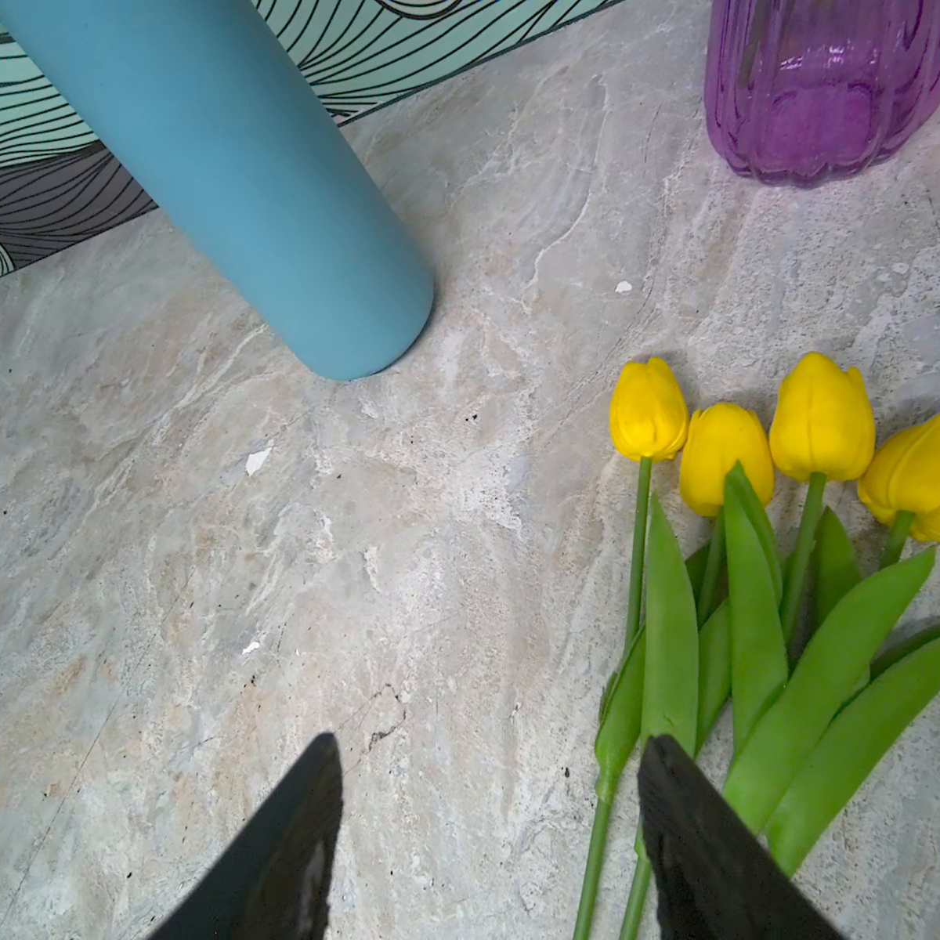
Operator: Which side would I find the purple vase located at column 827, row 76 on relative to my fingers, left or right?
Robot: right
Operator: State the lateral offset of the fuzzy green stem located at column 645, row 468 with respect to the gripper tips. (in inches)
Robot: 2.7 in right
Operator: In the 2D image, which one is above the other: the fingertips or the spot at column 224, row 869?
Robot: the fingertips
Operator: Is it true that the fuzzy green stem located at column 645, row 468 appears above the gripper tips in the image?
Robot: yep
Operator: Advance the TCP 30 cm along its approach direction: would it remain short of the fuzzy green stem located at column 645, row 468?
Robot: nope
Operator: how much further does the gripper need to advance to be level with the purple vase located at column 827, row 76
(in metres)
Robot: 0.215 m
